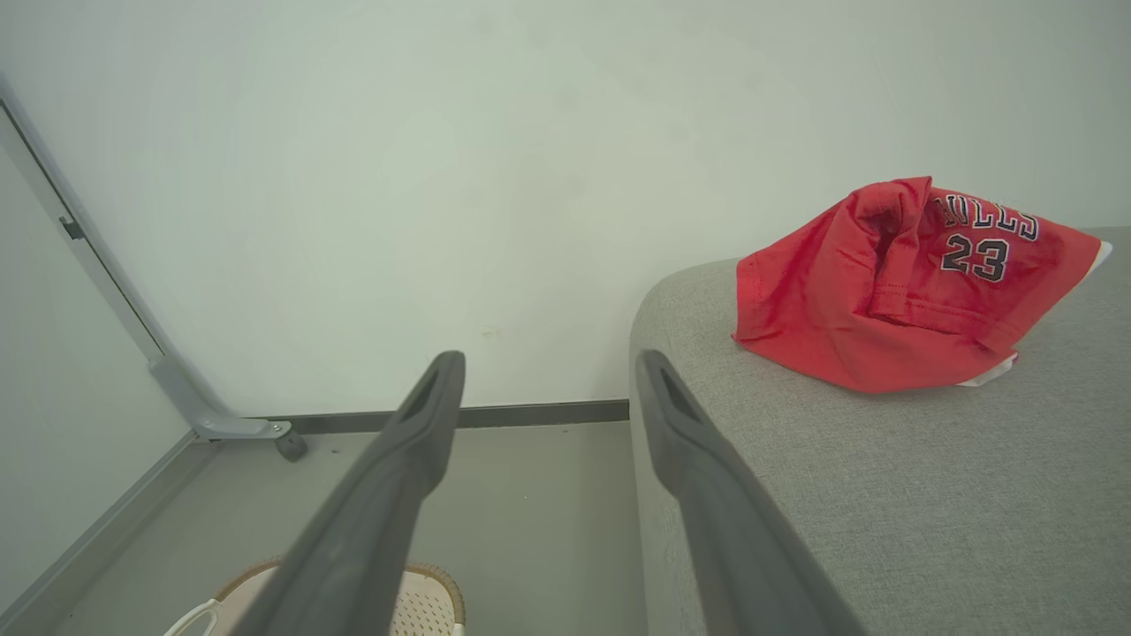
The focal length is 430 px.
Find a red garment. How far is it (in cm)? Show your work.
Position in the image: (893, 299)
Edges: (869, 391), (942, 190)
Apparent size = sqrt((942 - 869)^2 + (391 - 190)^2) = 214 px
True size: about 13.9 cm
Distance = focal length * true size / apparent size = 430 * 13.9 / 214 = 27.9 cm
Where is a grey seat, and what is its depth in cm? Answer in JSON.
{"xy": [948, 488], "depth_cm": 24.3}
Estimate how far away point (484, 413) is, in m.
0.828
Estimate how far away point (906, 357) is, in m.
0.276
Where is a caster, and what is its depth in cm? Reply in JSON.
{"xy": [292, 444], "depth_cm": 81.4}
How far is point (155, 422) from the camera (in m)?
0.760
